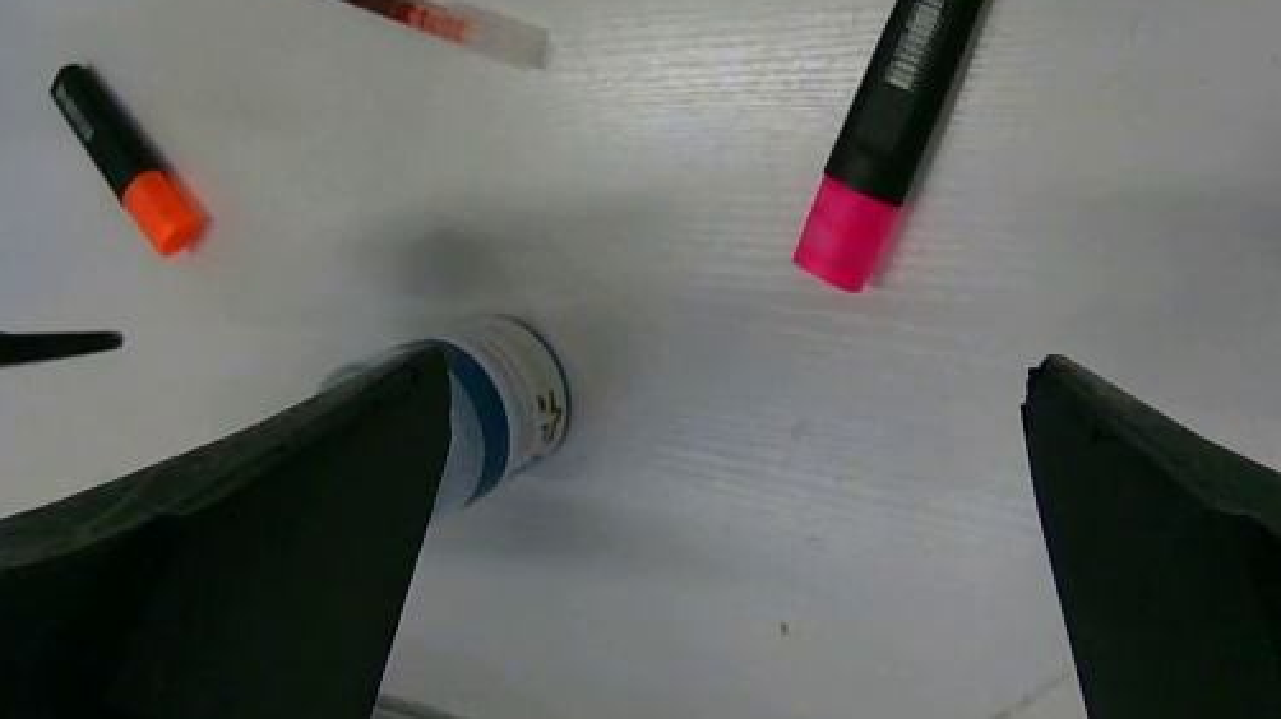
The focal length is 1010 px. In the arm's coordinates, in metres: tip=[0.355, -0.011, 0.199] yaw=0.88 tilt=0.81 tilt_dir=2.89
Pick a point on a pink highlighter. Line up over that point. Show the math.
Pink highlighter: pixel (891, 121)
Spot straight below the gripper: (998, 225)
Gap right in the image ≈ -0.030 m
Gap up in the image ≈ 0.032 m
Image right, in the arm's axes = (cos(yaw), sin(yaw)) = (cos(0.88), sin(0.88)) = (0.637, 0.771)
Image up, in the arm's axes = (-sin(yaw), cos(yaw)) = (-0.771, 0.637)
Move = gap right × image right + gap up × image up = -0.030 × (0.637, 0.771) + 0.032 × (-0.771, 0.637) = (-0.044, -0.003) m
New position = tip + move = (0.355, -0.011) + (-0.044, -0.003) = (0.311, -0.014) m
Length of the move = √((-0.044)² + (-0.003)²) = 0.044 m
Lined up before the move (within 0.02 m)? 0.044 ≥ 0.02, so no
